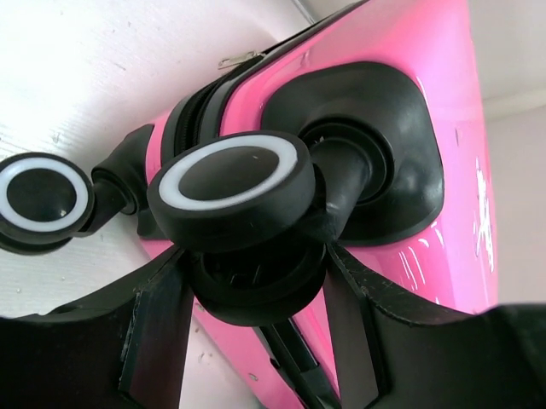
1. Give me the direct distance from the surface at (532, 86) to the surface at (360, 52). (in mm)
It comes to 769 mm.
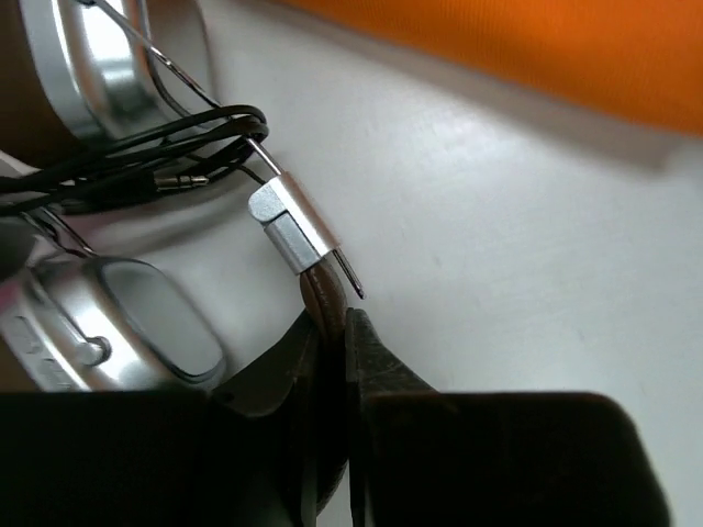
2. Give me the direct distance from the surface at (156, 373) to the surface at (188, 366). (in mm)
It comes to 12 mm.
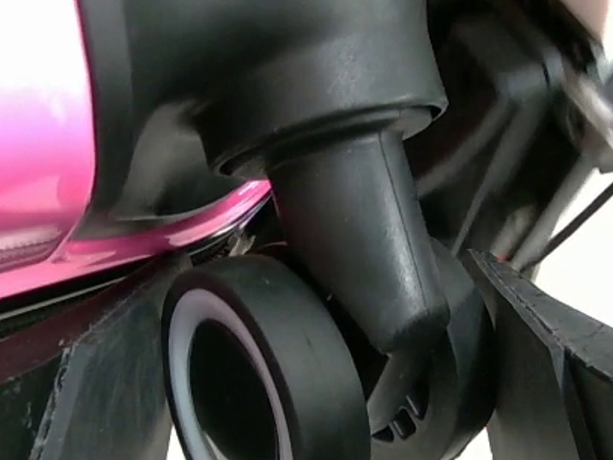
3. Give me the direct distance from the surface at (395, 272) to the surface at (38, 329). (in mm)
It comes to 59 mm.
